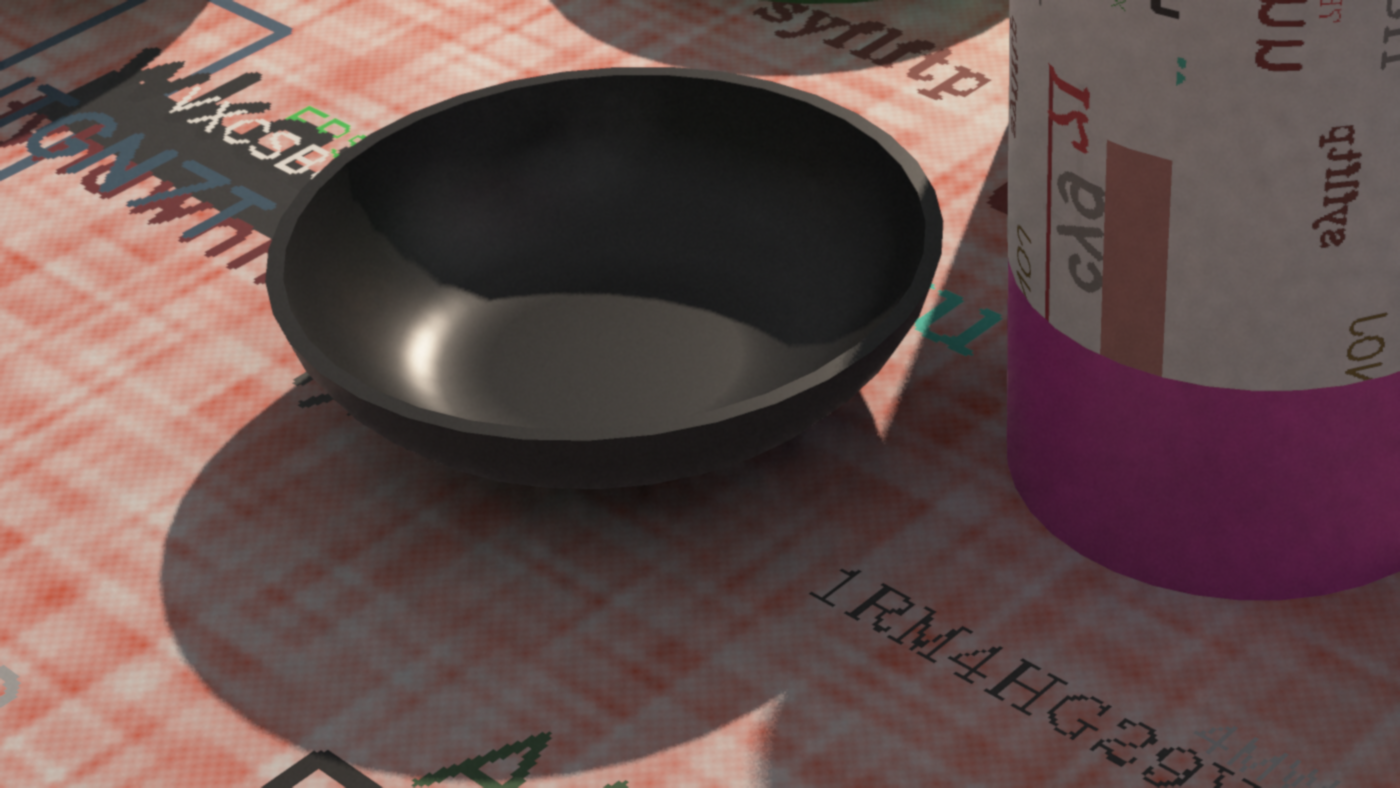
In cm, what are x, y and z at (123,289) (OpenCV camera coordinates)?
(-10.6, -1.9, 52.2)

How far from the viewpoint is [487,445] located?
1.420 ft

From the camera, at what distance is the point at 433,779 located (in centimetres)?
41.2

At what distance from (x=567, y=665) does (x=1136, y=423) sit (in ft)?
0.306

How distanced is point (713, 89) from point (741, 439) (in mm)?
100

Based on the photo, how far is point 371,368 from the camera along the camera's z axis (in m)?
0.479

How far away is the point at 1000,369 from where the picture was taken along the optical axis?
0.486m

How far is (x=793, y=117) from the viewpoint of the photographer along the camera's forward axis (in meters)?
0.508

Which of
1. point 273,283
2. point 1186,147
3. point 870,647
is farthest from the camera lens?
point 273,283

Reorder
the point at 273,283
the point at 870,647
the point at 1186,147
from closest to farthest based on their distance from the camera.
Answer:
the point at 1186,147, the point at 870,647, the point at 273,283

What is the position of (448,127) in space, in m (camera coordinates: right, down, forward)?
(-0.046, -0.048, 0.512)

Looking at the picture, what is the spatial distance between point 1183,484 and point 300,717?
13.7 cm

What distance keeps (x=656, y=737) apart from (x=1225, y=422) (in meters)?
0.096

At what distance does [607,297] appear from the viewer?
50.3 cm

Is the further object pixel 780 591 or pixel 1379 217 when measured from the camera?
pixel 780 591

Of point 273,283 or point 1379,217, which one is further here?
point 273,283

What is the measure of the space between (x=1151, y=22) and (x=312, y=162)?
0.221m

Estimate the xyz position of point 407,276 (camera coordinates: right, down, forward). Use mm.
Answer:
(-52, -21, 501)

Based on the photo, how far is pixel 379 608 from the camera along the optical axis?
0.444m

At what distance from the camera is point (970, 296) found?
0.504 meters

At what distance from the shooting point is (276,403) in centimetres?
49.0

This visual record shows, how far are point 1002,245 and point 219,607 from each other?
0.528 ft

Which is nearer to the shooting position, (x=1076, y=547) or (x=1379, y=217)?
(x=1379, y=217)
